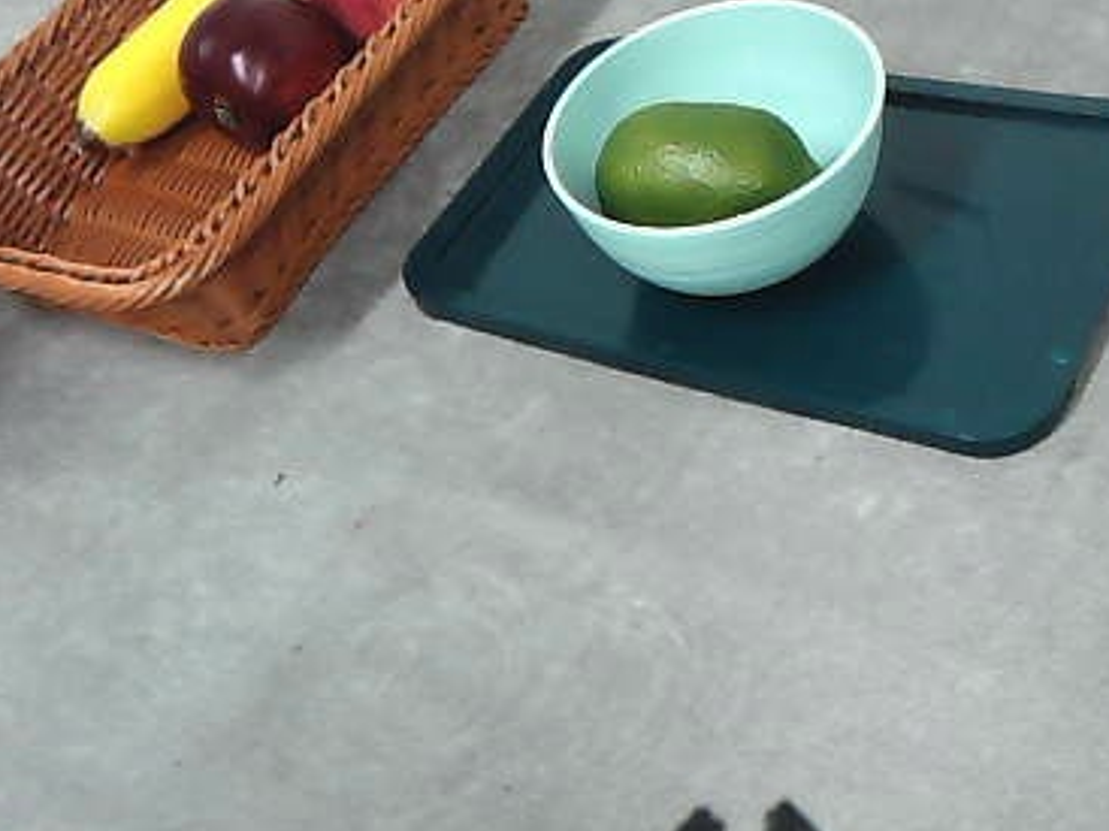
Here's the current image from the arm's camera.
Suppose the teal bowl at column 790, row 58 gets flicked horizontally so it leaves the picture as soon as possible. Does it go left or right?
(A) right
(B) left
(A) right
If the camera turned away from the dark tray at column 944, row 330 by mistake, from which edge of the view would the dark tray at column 944, row 330 leave, left or right?
(A) left
(B) right
(B) right
